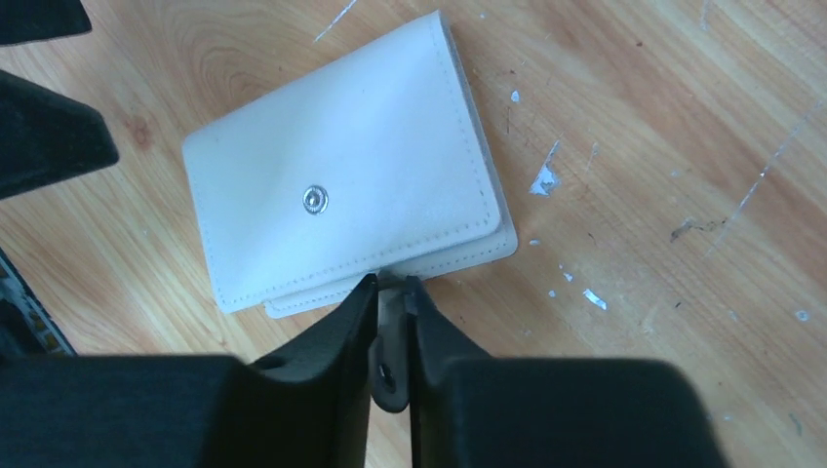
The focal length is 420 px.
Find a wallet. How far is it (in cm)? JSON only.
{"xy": [345, 187], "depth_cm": 12.7}
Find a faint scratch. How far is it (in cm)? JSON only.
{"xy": [805, 119], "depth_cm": 11.3}
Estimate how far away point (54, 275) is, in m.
0.213
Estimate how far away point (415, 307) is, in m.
0.109
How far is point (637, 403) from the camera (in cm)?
3.1
